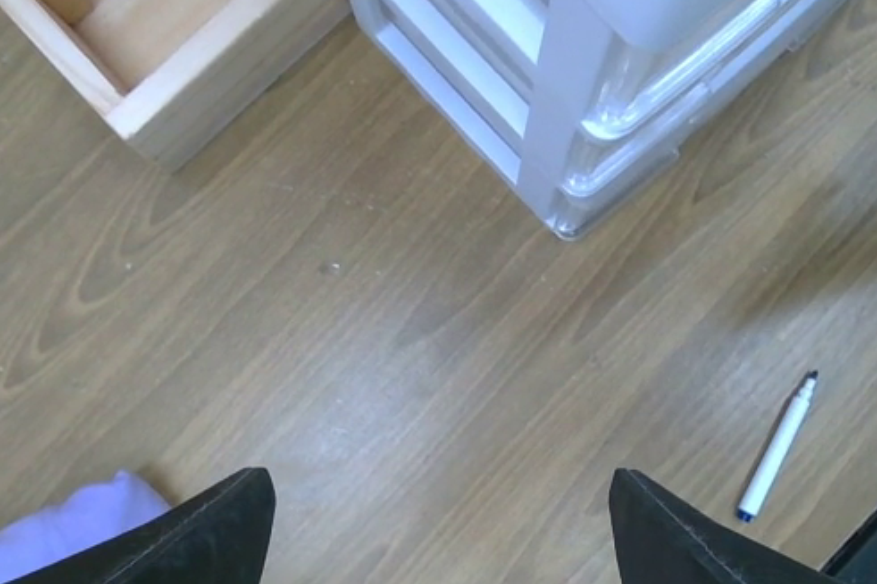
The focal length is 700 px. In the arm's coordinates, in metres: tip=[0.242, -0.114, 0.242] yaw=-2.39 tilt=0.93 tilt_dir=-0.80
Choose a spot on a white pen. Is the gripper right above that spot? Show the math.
White pen: at (768, 468)
Going straight down, the gripper lands at: (467, 456)
Offset right in the image ≈ 0.159 m
Offset up in the image ≈ -0.006 m
Image right, in the arm's axes = (cos(yaw), sin(yaw)) = (cos(-2.39), sin(-2.39)) = (-0.731, -0.683)
Image up, in the arm's axes = (-sin(yaw), cos(yaw)) = (0.683, -0.731)
Move = offset right · image right + offset up · image up = 0.159 · (-0.731, -0.683) + (-0.006) · (0.683, -0.731) = (-0.120, -0.104) m
New position = tip + move = (0.242, -0.114) + (-0.120, -0.104) = (0.122, -0.218) m
Length of the move = √((-0.120)² + (-0.104)²) = 0.159 m
Lined up (within 0.02 m)? 0.159 ≥ 0.02, so no
